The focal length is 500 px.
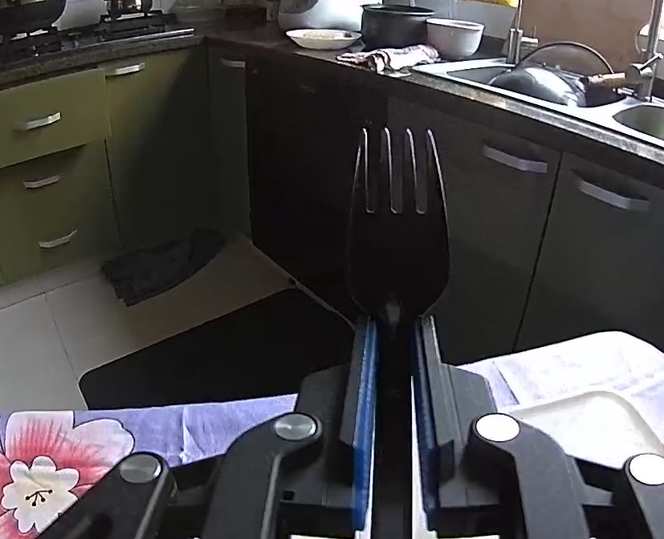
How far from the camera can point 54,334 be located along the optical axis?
1445 millimetres

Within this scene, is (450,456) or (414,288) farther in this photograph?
(414,288)

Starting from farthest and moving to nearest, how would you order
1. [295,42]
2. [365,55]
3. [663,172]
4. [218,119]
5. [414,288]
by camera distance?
[218,119] → [295,42] → [365,55] → [663,172] → [414,288]

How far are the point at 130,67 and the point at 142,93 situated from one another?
10.1 cm

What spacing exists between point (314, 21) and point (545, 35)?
0.657 meters

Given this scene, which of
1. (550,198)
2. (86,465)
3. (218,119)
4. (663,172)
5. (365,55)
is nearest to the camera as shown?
(86,465)

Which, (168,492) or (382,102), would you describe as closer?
(168,492)

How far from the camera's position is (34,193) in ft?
4.602

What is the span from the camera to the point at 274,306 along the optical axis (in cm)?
160.8

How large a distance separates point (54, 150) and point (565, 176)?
4.511 ft

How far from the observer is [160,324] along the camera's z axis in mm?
1524

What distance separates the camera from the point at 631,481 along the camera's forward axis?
64 millimetres

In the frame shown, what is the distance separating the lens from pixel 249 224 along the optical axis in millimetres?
1750

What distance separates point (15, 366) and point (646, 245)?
1.663 meters

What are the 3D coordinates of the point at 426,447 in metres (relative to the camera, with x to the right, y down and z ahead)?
(0.016, 0.032, 0.083)

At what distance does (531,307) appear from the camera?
2.897 ft

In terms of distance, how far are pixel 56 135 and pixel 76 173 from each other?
0.647ft

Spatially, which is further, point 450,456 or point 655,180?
point 655,180

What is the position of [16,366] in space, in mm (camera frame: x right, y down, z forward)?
(-997, 331, 1307)

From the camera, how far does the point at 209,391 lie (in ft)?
4.253

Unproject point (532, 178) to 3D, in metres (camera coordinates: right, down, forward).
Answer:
(0.338, -0.150, 0.775)

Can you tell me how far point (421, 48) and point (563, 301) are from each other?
687 mm

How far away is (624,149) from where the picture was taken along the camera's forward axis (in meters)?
0.621
